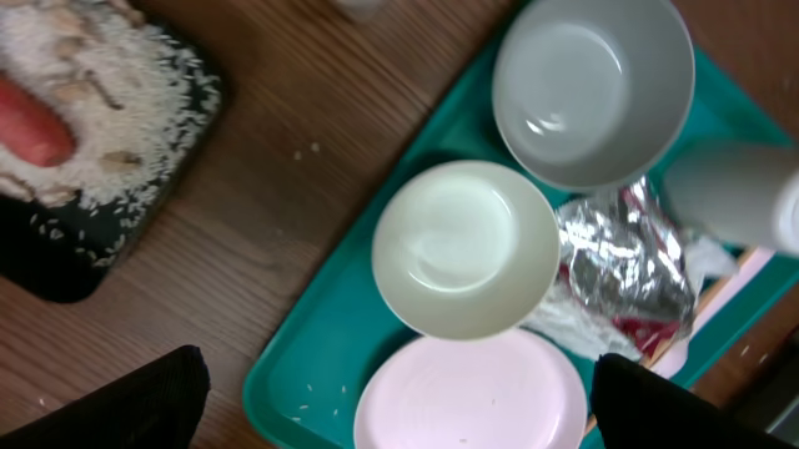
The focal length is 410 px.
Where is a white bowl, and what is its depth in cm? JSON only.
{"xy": [467, 245], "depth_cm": 29.7}
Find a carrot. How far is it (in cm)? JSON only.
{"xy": [34, 132], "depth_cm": 23.7}
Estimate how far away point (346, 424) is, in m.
0.336
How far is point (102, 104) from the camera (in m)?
0.254
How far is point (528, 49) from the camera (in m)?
0.263
